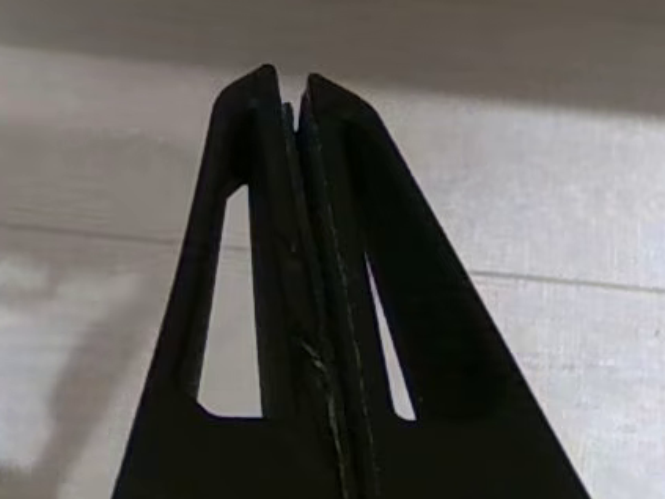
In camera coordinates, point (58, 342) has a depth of 0.641 metres.
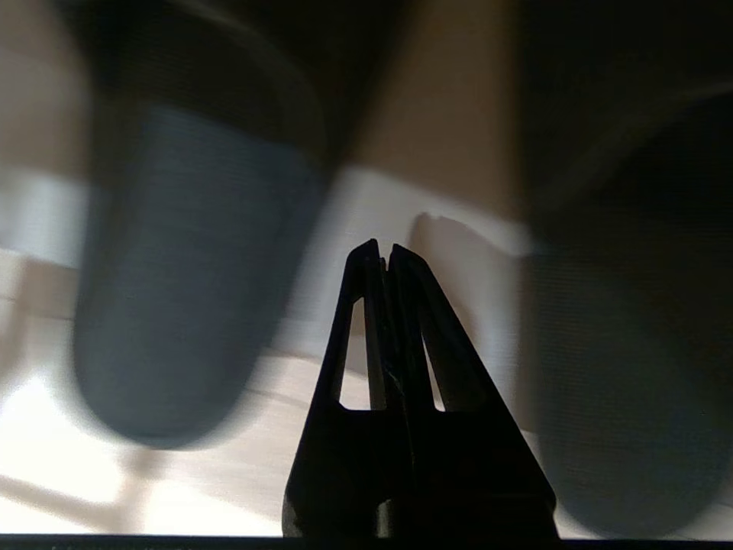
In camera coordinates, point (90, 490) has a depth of 0.266 metres.
